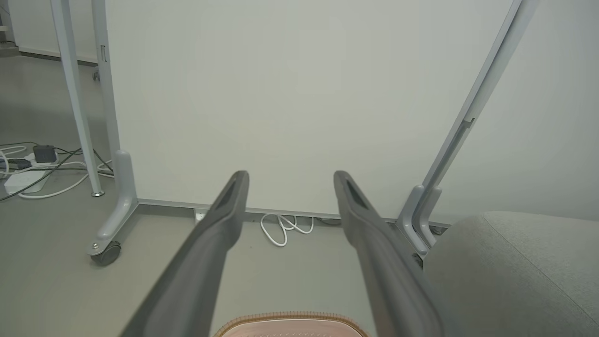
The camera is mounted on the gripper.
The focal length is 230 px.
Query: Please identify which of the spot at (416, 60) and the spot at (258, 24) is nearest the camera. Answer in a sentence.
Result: When the spot at (416, 60) and the spot at (258, 24) are compared by distance to the camera, the closer is the spot at (258, 24).
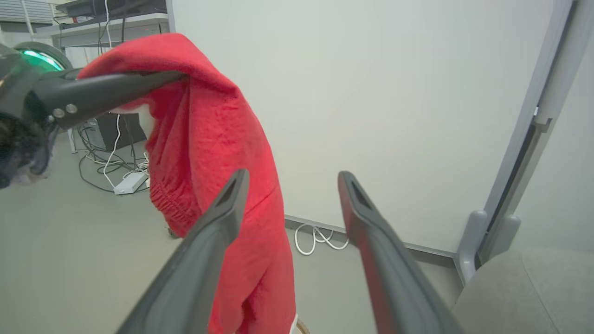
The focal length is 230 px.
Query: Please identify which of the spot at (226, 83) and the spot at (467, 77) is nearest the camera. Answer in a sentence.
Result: When the spot at (226, 83) and the spot at (467, 77) are compared by distance to the camera, the closer is the spot at (226, 83).
